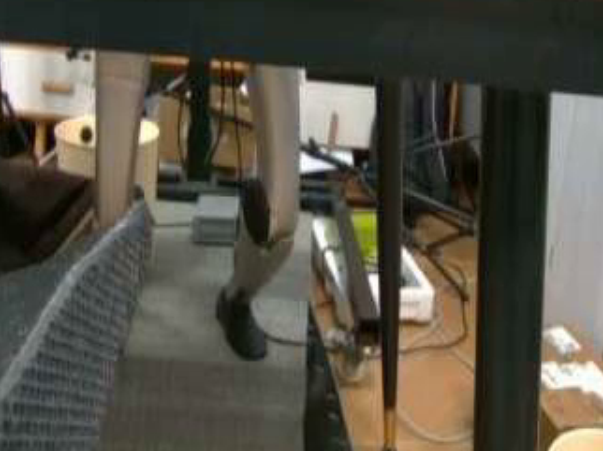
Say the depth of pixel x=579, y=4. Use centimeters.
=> Around 29 cm.
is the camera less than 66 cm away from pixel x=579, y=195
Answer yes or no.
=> No.
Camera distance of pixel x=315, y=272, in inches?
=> Around 74 in.
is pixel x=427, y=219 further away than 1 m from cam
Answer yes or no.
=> Yes.
